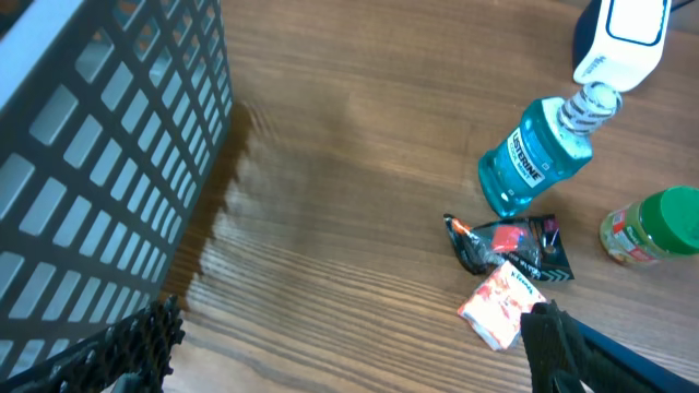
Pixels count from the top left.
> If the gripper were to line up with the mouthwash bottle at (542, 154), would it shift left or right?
right
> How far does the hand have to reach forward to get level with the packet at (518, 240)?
approximately 24.8 cm
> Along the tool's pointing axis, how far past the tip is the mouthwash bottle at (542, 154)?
approximately 23.2 cm
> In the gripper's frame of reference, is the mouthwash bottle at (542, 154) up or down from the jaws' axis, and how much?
down by 3.2 cm
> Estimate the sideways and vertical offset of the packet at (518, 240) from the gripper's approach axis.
right by 17.9 cm / down by 13.4 cm
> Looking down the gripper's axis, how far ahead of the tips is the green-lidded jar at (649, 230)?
approximately 22.9 cm
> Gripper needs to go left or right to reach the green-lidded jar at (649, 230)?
right
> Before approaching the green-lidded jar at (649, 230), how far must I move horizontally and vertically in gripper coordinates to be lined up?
right by 29.7 cm / down by 11.0 cm
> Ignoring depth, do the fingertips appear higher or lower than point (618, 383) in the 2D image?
higher
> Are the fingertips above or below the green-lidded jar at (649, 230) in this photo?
below
